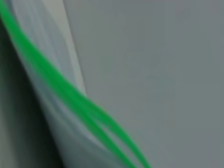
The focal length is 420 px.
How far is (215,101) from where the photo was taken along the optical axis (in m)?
0.441

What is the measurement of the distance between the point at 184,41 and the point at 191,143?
10.8 centimetres

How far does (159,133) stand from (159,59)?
7.9 cm

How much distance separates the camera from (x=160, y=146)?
435mm

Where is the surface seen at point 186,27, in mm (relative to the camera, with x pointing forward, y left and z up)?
(468, -81, 62)

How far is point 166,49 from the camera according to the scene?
1.510 feet

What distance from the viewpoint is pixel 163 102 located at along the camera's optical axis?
44.4 cm

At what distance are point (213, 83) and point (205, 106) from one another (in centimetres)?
2.6

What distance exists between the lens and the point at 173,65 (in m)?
0.453

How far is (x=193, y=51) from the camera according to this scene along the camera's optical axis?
458mm

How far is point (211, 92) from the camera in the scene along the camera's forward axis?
0.443 m

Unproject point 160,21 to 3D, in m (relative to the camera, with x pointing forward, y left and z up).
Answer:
(0.471, -0.053, 0.069)

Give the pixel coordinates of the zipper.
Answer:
(49,76)

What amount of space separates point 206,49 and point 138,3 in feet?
0.299

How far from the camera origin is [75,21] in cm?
48.0
